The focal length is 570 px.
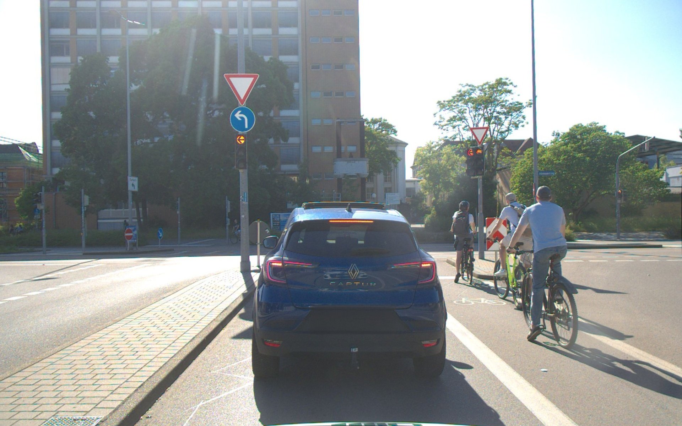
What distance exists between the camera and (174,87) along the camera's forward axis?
50334mm

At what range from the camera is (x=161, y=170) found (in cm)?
4887

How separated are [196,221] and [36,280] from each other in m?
48.8

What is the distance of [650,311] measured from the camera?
897cm

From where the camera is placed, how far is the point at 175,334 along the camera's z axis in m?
6.70

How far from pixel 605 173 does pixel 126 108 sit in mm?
38654

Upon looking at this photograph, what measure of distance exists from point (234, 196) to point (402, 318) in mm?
49364

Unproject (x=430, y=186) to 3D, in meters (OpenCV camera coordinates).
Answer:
(11.52, -3.02, 78.77)

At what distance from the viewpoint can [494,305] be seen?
373 inches

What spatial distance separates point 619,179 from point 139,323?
37575mm

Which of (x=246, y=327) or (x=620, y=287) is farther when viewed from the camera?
(x=620, y=287)

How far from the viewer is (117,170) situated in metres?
51.9

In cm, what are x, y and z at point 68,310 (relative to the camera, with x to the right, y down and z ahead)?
(-451, 156, 931)

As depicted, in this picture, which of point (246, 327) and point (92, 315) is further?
point (92, 315)

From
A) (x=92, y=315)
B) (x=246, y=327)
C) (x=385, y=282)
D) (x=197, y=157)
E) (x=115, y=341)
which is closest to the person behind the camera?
(x=385, y=282)

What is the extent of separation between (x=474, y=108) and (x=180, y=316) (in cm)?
6280

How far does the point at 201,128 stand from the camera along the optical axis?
49.7 meters

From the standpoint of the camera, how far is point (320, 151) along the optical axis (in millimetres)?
79684

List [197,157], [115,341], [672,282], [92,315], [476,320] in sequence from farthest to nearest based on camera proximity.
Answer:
[197,157] → [672,282] → [92,315] → [476,320] → [115,341]

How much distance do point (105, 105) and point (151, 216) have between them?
62.1 ft

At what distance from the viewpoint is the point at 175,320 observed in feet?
24.7

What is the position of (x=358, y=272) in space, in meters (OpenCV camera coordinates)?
(0.10, 0.50, 4.79)

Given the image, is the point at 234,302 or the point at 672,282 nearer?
the point at 234,302
